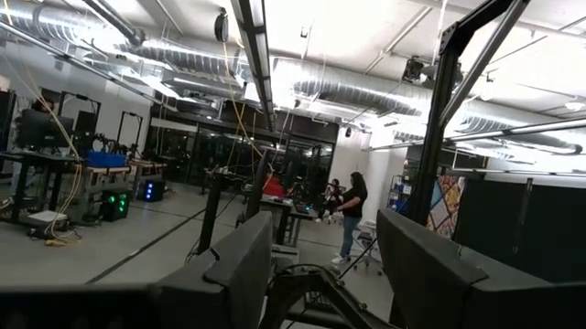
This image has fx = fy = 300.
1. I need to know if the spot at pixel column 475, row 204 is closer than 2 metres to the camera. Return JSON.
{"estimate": false}
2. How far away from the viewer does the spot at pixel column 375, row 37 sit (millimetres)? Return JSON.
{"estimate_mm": 3636}
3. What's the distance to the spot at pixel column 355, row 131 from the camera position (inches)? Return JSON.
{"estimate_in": 239.0}
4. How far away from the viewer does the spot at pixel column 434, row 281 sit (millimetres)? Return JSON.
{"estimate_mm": 68}
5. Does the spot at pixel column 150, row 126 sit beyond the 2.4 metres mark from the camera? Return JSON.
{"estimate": true}
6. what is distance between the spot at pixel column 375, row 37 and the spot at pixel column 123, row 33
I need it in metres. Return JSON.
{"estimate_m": 3.417}
